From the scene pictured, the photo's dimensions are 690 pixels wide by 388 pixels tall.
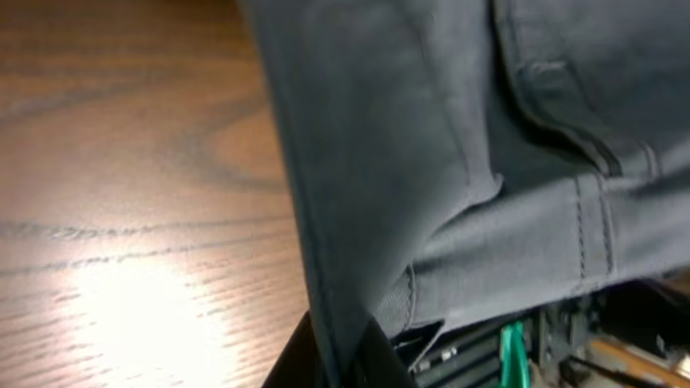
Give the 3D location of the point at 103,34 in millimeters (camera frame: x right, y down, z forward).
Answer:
(-112, -74, 195)

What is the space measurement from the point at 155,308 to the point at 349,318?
0.186 m

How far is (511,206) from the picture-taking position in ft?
0.617

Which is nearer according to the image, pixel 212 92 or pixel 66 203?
pixel 66 203

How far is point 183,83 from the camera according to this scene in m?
0.218

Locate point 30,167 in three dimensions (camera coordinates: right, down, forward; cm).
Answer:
(-14.2, -1.2, 19.2)

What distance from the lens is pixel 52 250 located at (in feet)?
0.664

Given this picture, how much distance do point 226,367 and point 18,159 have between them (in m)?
0.158

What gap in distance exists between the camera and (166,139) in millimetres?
219

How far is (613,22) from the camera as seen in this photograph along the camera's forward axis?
213mm

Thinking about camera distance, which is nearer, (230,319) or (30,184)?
(30,184)

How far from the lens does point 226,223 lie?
0.799ft

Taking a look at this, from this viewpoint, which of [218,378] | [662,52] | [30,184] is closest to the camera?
[30,184]

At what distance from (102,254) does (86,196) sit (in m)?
0.030

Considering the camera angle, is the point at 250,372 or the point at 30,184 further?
the point at 250,372

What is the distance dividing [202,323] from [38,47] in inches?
6.34

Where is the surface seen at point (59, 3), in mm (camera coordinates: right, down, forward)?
(-126, -84, 185)

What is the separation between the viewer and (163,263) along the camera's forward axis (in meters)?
0.230

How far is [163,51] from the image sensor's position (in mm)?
210

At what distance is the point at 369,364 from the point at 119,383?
0.218 m

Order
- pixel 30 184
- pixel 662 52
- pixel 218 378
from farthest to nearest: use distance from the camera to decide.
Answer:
pixel 218 378, pixel 662 52, pixel 30 184

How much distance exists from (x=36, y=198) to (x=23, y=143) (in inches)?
1.00

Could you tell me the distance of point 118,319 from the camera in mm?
224
